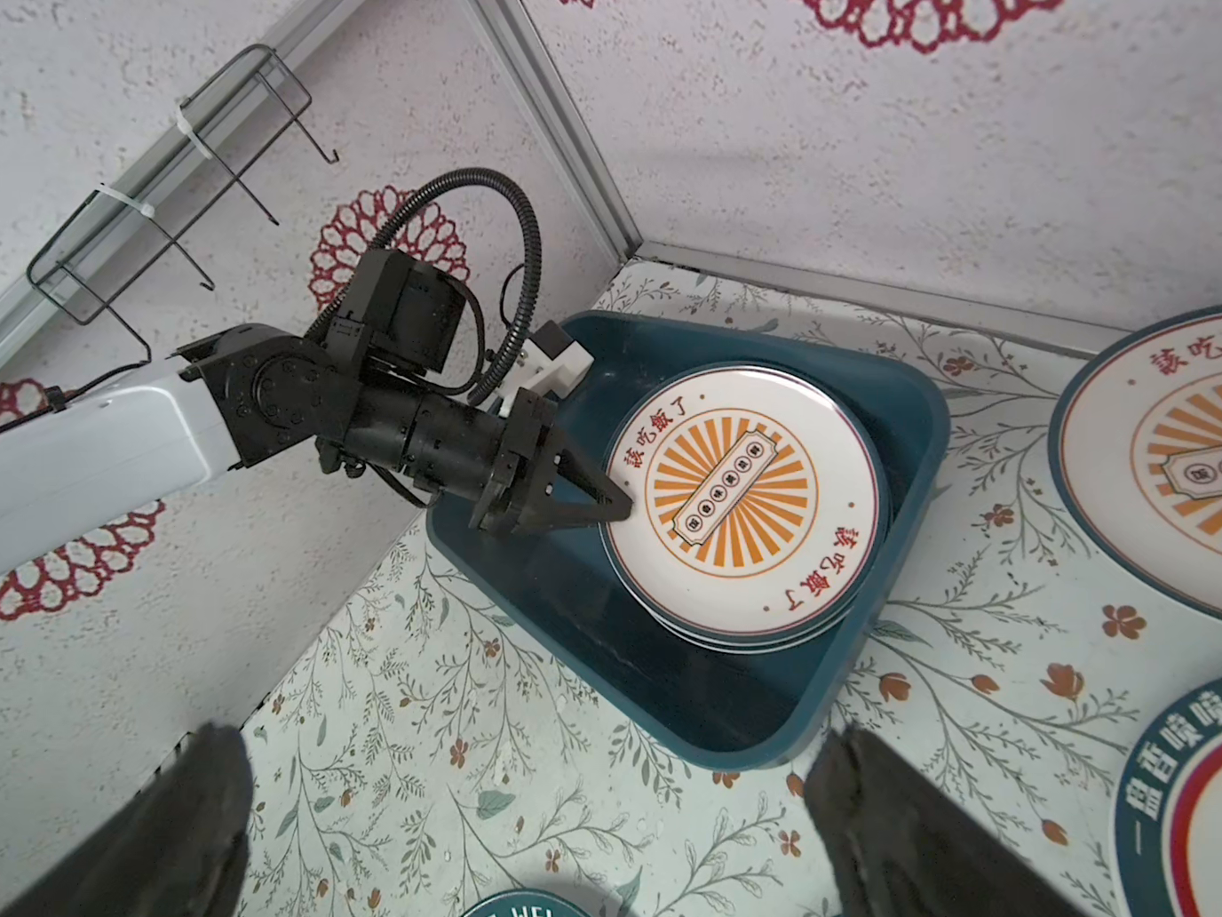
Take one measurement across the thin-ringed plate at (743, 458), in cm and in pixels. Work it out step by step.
Actual span ≈ 17.8 cm
Opposite edges: (663, 621), (816, 386)
Span in pixels = sqrt((816 - 663)^2 + (621 - 386)^2) = 280 px
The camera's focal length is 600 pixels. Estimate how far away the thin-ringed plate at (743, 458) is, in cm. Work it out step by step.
Distance = focal length * actual span / span in pixels = 600 * 17.8 / 280 = 38.1 cm
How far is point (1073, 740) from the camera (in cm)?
28.1
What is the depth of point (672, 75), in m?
0.506
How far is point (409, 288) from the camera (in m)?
0.361
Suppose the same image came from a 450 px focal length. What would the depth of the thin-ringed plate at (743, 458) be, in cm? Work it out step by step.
Distance = focal length * actual span / span in pixels = 450 * 17.8 / 280 = 28.6 cm
